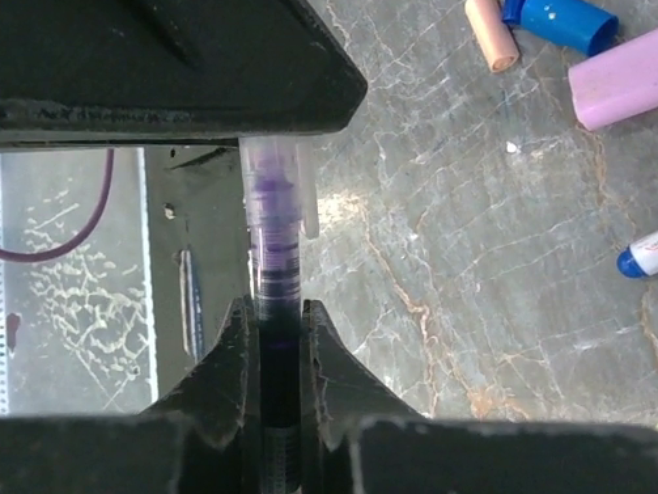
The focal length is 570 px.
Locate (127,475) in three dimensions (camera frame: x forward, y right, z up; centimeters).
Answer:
(3.2, -1.2, -1.3)

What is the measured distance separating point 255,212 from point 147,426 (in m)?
0.08

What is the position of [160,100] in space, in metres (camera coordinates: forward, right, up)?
(0.083, -0.025, 0.022)

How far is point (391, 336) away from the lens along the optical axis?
0.891 ft

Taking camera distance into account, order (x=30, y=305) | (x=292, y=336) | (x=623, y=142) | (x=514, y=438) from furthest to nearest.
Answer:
(x=30, y=305) > (x=623, y=142) > (x=292, y=336) > (x=514, y=438)

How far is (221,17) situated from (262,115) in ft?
0.06

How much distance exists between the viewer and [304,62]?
104 millimetres

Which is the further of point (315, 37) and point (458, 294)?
point (458, 294)

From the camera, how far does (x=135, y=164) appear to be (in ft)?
1.42

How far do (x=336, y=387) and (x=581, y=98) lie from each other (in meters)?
0.15

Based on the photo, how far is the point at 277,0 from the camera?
9.8 cm

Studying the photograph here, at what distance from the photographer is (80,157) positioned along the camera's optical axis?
19.90 inches

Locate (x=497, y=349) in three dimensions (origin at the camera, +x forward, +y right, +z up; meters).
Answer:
(0.236, 0.068, -0.042)

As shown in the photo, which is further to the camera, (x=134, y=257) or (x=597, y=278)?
(x=134, y=257)

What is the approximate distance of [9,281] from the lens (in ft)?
2.09

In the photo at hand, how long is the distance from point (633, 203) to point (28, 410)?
61.6 cm

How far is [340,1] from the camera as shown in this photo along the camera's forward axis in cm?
29.5

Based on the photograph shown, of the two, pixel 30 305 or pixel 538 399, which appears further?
pixel 30 305

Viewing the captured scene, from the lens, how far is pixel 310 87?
10.5 centimetres

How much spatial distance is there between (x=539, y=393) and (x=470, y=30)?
152mm

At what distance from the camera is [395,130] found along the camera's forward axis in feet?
0.89

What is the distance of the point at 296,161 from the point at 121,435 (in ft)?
0.28

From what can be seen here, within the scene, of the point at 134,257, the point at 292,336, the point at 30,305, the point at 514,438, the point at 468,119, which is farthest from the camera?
the point at 30,305
